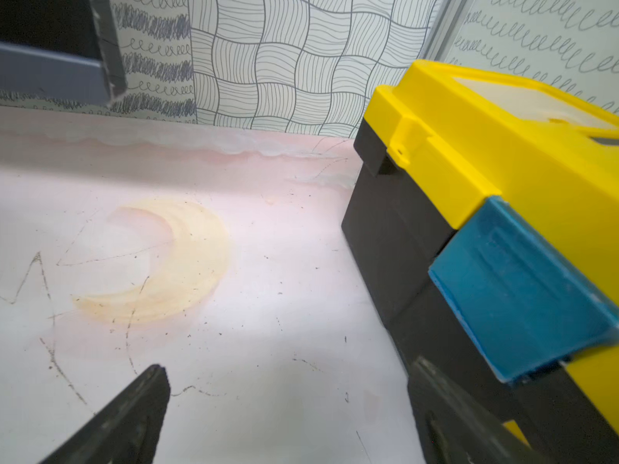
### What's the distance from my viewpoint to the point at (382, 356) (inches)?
9.3 in

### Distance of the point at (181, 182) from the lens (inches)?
12.8 in

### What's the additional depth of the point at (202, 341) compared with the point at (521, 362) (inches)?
3.0 in

